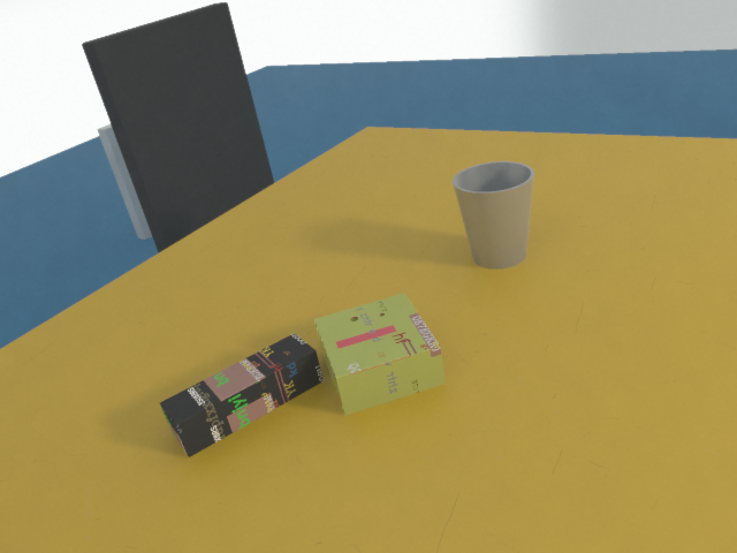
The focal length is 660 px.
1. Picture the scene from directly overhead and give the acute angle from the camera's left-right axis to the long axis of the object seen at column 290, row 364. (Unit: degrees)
35
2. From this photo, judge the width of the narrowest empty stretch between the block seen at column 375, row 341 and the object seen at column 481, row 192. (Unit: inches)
5
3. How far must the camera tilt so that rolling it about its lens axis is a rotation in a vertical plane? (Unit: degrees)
29
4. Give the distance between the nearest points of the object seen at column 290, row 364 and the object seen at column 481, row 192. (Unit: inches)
9
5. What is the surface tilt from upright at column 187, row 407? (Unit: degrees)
90
